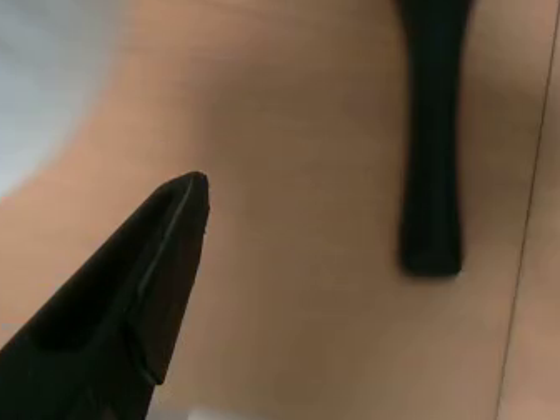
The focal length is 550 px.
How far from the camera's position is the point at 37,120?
0.656ft

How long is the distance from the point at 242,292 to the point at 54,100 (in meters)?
0.09

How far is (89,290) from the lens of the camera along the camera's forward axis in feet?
0.28

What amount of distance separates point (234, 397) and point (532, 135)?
14.1 cm

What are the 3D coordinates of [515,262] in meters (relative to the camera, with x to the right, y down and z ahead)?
(0.083, 0.019, 0.182)

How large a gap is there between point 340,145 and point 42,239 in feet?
0.36

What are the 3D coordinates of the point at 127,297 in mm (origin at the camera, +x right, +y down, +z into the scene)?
(-22, 13, 86)

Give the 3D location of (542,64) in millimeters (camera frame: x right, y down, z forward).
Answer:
(99, -56, 192)

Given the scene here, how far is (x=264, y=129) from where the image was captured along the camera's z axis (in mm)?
204

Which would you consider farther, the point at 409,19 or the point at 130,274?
the point at 409,19

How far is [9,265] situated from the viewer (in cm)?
20.9

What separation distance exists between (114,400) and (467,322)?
134 mm

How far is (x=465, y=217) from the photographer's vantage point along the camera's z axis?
187mm

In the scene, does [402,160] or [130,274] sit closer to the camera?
[130,274]

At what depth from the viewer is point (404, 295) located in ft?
0.61

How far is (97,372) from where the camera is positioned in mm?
76

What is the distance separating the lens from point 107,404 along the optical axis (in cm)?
7.9

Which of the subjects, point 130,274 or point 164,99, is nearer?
point 130,274

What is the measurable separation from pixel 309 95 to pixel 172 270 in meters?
0.12

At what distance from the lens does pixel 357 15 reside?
0.673 ft

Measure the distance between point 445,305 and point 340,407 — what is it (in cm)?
5.0
